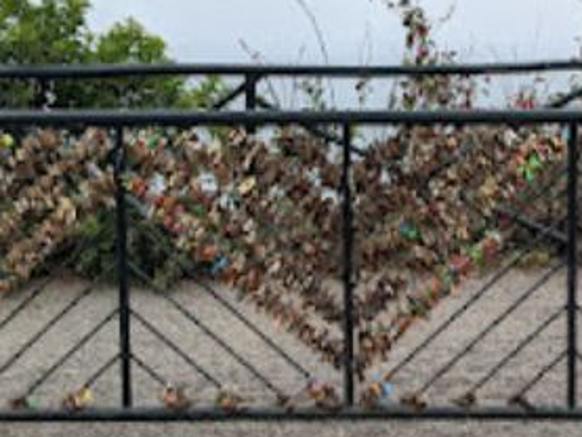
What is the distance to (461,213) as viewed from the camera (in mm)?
3914

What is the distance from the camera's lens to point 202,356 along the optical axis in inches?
214

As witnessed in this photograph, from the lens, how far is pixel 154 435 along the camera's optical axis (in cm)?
433

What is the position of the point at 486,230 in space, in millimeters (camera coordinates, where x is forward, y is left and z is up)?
(4016, -636, -38)

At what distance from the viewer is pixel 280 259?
156 inches

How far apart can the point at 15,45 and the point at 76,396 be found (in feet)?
11.1

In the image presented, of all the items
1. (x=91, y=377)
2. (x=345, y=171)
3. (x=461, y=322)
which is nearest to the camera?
(x=345, y=171)

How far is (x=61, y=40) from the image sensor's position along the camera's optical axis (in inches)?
276

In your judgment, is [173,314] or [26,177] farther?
[173,314]

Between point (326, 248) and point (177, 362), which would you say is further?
point (177, 362)

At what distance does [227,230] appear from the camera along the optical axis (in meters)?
3.94

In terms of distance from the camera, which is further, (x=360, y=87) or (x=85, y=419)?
(x=360, y=87)

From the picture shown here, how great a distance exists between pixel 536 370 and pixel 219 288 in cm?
218

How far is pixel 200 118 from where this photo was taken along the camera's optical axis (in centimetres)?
371

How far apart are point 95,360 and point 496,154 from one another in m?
2.23

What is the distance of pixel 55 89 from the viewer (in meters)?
6.92

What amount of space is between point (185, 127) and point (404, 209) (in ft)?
2.36

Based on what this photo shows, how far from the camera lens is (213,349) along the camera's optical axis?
553cm

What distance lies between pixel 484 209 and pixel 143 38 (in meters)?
3.80

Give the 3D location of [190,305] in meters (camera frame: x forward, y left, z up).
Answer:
(6.37, 0.51, -0.44)

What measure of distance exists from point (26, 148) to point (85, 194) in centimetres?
23

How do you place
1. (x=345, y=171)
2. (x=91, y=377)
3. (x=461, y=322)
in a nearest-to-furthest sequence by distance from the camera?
(x=345, y=171) → (x=91, y=377) → (x=461, y=322)

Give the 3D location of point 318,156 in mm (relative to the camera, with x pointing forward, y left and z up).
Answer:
(3865, -85, 193)
